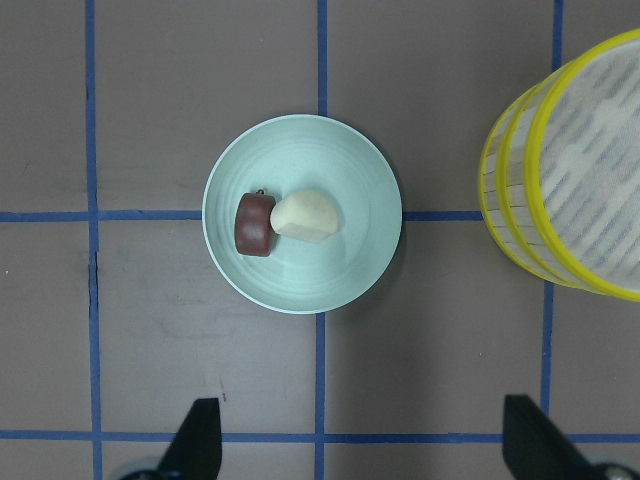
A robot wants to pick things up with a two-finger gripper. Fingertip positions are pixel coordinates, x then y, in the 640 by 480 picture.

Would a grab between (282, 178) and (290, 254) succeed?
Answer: Yes

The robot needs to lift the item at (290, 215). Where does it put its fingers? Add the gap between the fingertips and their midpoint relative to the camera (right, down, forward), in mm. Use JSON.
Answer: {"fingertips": [[283, 182], [286, 248]], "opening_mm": 65, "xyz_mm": [-39, -23, 460]}

